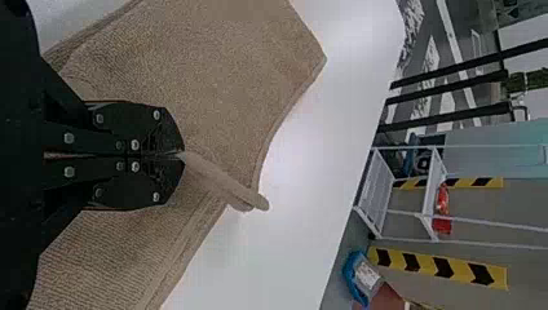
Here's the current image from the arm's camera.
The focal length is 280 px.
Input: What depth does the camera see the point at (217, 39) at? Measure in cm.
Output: About 26 cm.
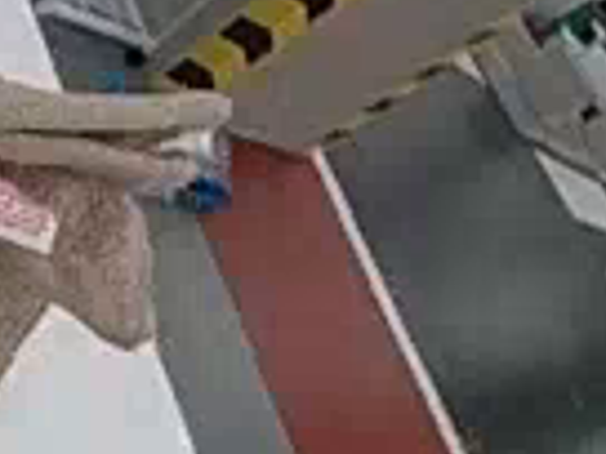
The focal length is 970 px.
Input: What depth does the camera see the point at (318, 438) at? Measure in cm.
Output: About 232 cm.
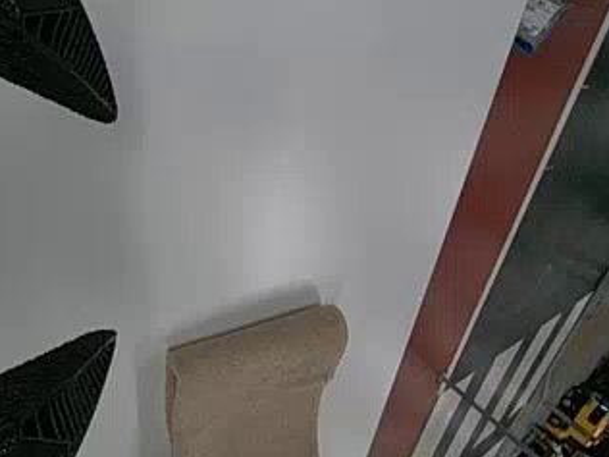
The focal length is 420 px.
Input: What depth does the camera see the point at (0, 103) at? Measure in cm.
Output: About 19 cm.
